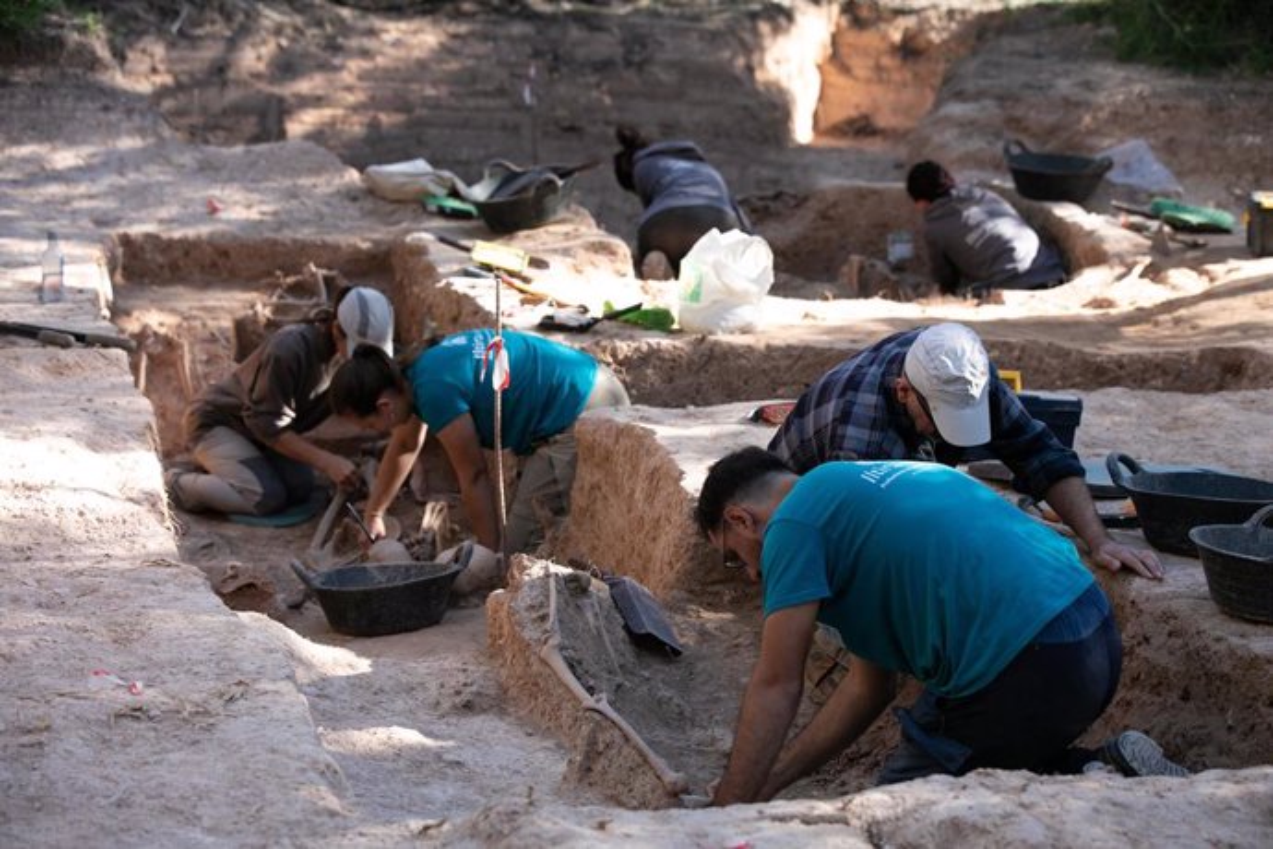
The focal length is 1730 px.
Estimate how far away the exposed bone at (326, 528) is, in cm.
795.3
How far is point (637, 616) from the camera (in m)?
5.309
